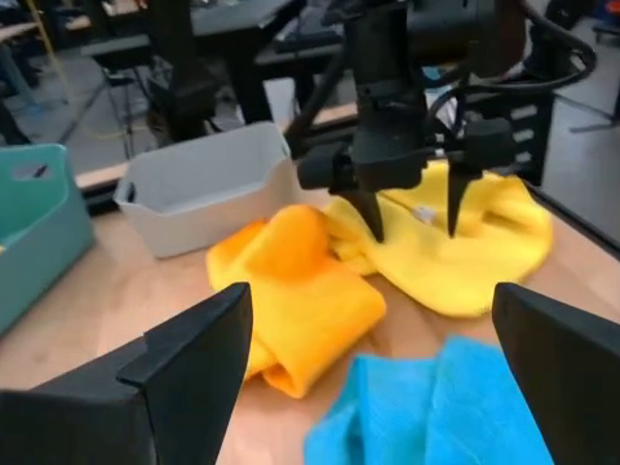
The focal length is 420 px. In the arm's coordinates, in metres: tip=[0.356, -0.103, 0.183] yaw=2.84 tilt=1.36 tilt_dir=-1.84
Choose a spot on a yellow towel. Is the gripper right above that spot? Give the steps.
Yellow towel: pixel (477, 246)
Where the gripper would land: below the picture
Offset right in the picture ≈ 0.100 m
Offset up in the picture ≈ 0.255 m
Picture right, in the arm's axes = (cos(yaw), sin(yaw)) = (cos(2.84), sin(2.84)) = (-0.955, 0.297)
Picture up, in the arm's axes = (-sin(yaw), cos(yaw)) = (-0.297, -0.955)
Move = offset right × picture right + offset up × picture up = 0.100 × (-0.955, 0.297) + 0.255 × (-0.297, -0.955) = (-0.171, -0.214) m
Goal = tip + move = (0.356, -0.103) + (-0.171, -0.214) = (0.185, -0.317) m
Distance to move = √((-0.171)² + (-0.214)²) = 0.274 m
Lined up (within 0.02 m)? 0.274 ≥ 0.02, so no
